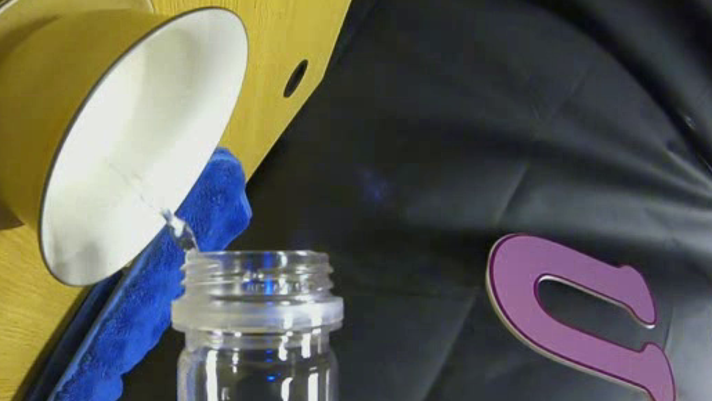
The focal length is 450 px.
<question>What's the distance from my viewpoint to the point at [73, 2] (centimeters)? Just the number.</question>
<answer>11.6</answer>
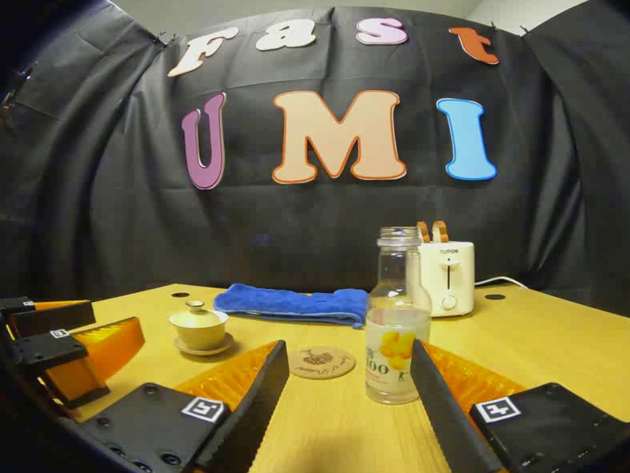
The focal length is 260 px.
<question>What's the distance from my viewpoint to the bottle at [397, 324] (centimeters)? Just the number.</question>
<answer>21.1</answer>
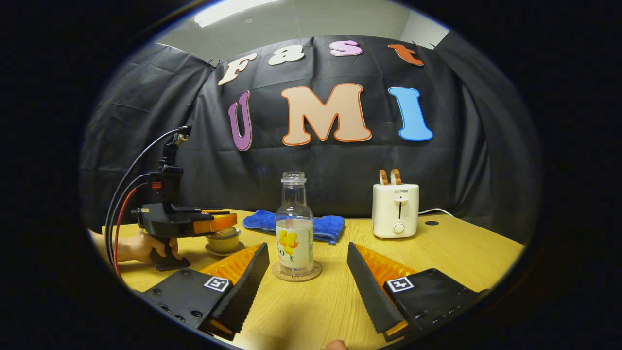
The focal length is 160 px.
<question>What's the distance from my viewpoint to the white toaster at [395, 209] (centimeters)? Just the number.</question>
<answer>38.2</answer>
